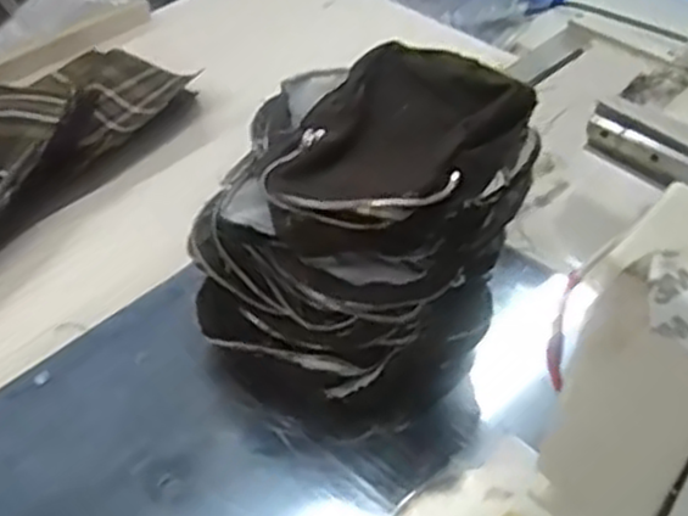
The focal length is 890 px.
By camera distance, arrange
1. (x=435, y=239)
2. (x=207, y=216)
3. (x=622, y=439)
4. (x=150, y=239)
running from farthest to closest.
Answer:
(x=150, y=239), (x=207, y=216), (x=435, y=239), (x=622, y=439)

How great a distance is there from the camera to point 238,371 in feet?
1.740

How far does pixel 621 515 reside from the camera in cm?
30.4

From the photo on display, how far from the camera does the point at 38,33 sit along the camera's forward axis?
2.679 ft

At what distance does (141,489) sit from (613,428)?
10.93 inches

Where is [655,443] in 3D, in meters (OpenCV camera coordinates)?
(0.097, 0.058, 0.278)

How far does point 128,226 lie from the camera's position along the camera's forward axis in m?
0.651

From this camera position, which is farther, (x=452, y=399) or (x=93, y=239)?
(x=93, y=239)

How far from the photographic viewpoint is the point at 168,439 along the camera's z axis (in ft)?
1.624

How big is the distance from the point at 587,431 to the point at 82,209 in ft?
1.544

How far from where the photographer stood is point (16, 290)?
1.963 feet

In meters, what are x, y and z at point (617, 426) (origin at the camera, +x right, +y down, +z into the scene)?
(0.087, 0.054, 0.284)

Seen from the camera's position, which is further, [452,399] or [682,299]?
[452,399]

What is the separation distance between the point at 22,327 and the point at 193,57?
1.185 feet

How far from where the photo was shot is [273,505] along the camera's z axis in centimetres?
47.1

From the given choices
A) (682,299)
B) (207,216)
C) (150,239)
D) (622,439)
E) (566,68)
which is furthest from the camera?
(566,68)

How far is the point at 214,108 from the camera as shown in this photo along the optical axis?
753mm

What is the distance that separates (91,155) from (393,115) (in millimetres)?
292

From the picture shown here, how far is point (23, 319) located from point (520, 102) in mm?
346

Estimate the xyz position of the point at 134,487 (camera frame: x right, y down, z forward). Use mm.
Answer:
(-112, 123, 472)

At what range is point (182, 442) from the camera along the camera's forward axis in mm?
495

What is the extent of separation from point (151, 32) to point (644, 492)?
2.282ft

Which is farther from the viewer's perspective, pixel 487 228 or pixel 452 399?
pixel 452 399
